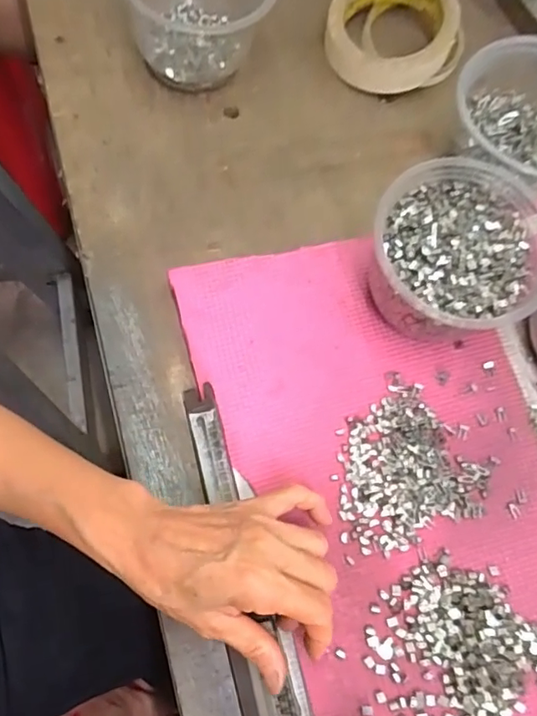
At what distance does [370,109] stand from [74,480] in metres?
0.39

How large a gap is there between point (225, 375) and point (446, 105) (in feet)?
0.98

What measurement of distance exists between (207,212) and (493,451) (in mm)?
270

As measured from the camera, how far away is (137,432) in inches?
14.50

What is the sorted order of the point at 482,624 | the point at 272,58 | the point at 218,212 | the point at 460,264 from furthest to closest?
the point at 272,58 → the point at 218,212 → the point at 460,264 → the point at 482,624

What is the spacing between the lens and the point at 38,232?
0.90 meters

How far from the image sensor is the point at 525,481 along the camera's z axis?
0.39m

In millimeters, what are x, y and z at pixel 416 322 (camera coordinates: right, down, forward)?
(93, -16, 390)

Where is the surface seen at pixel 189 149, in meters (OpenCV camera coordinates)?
(-0.066, -0.151, 0.471)

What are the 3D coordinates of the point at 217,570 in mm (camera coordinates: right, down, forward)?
(-27, 111, 268)

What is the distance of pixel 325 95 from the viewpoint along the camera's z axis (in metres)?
0.52

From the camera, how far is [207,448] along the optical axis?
1.171ft

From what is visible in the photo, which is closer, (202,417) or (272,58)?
(202,417)

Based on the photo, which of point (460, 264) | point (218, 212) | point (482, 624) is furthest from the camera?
point (218, 212)

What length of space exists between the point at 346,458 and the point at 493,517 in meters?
0.10

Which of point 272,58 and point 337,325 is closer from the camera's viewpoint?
point 337,325

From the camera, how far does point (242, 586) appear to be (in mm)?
265

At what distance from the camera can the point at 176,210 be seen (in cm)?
44.9

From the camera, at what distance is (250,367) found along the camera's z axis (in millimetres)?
395

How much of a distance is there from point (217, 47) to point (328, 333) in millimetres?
244

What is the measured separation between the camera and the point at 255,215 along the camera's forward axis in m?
0.46

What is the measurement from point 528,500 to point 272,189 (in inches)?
11.62

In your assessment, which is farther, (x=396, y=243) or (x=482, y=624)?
(x=396, y=243)
